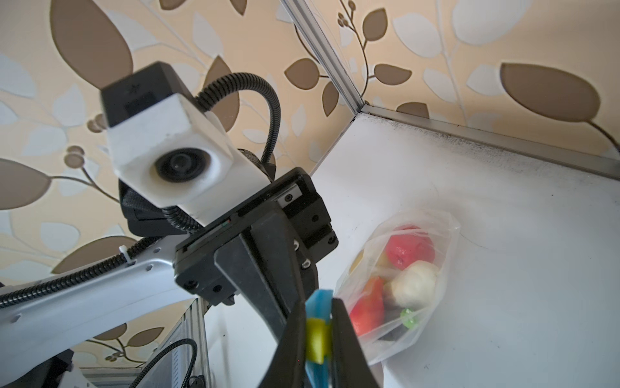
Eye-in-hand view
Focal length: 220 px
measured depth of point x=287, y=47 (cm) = 52.6
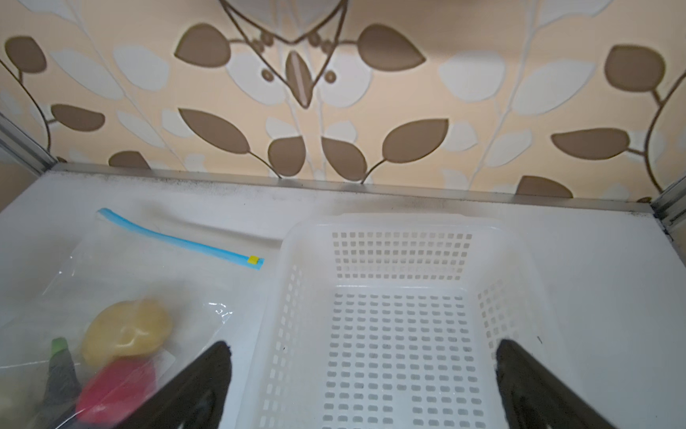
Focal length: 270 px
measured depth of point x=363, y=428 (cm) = 28.2
